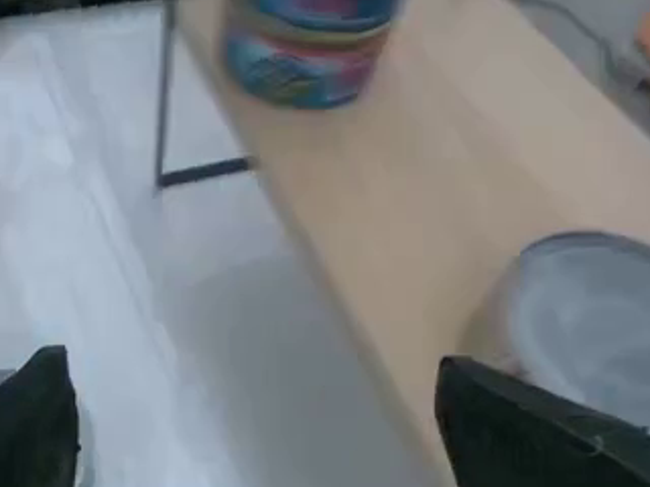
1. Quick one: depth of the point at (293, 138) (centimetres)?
30.9
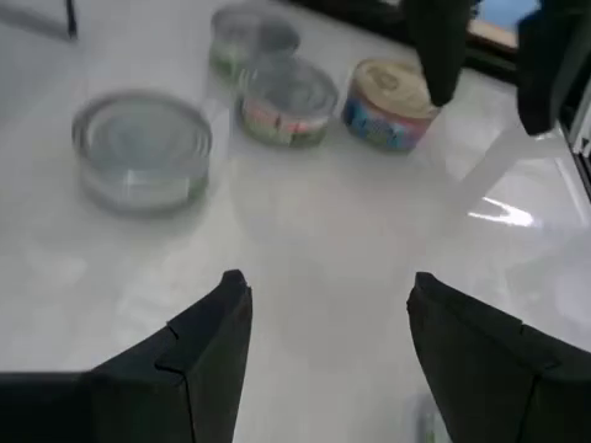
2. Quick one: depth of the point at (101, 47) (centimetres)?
35.5
